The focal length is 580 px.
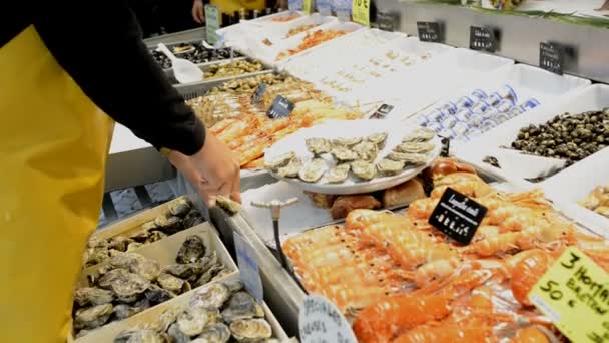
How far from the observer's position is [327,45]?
12.1 ft

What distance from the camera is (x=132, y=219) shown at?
2.15m

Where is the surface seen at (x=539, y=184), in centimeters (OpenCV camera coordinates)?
(72, 4, 176)

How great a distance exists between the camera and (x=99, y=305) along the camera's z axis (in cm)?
166

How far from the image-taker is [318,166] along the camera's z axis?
1.86 metres

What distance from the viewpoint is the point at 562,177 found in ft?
5.93

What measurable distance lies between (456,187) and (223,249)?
0.75 m

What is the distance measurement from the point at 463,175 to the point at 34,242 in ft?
4.09

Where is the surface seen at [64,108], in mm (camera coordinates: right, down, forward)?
(-561, -146, 1344)

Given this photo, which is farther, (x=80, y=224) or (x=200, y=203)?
(x=200, y=203)

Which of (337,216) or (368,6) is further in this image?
(368,6)

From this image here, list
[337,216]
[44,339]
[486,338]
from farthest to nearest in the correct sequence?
[337,216] > [44,339] > [486,338]

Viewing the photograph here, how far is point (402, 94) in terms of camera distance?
280 centimetres

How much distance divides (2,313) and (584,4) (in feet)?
9.34

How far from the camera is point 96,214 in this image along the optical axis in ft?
5.05

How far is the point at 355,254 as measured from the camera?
1.54 m

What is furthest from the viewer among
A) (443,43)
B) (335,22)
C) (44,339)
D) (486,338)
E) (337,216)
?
(335,22)

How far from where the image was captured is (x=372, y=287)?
139cm

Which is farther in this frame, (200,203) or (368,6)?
(368,6)

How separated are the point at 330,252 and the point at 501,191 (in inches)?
23.4

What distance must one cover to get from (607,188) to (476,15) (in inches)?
54.7

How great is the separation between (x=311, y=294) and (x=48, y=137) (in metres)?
0.71

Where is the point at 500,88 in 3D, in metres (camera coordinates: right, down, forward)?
(0.88, -0.37, 2.60)
